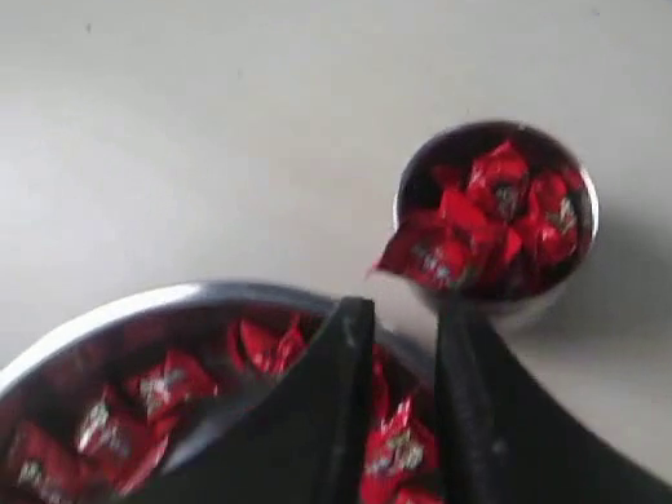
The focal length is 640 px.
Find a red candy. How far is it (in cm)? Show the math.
Pixel: (124, 447)
Endpoints: (84, 414), (151, 470)
Span in pixels = √((151 − 84)² + (470 − 414)²) = 87 px
Real span ≈ 3.4 cm
Depth = focal length × real span ÷ span in pixels = 640 × 3.4 ÷ 87 = 25.0 cm
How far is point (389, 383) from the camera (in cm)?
24.2
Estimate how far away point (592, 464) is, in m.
0.067
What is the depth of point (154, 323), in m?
0.237
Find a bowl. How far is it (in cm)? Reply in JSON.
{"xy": [460, 144], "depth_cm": 21.8}
